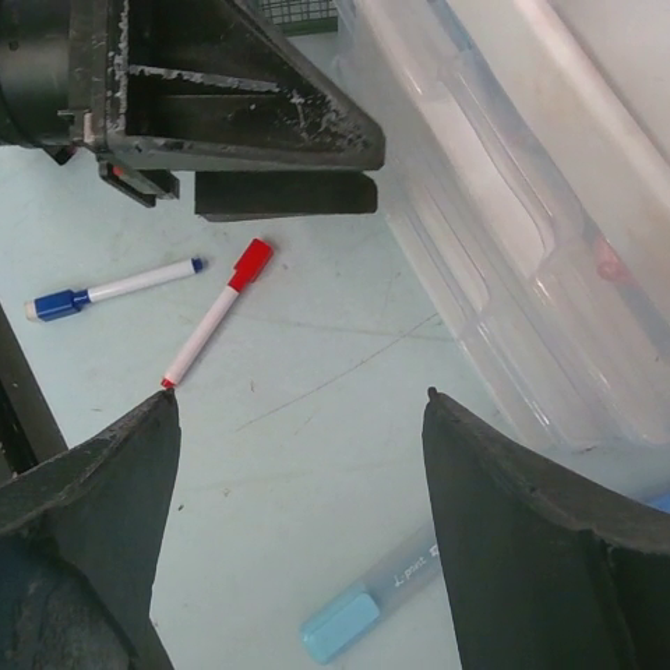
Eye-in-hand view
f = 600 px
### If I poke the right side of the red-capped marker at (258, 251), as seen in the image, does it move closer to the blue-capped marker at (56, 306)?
yes

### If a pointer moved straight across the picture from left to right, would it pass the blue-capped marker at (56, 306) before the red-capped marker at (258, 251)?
yes

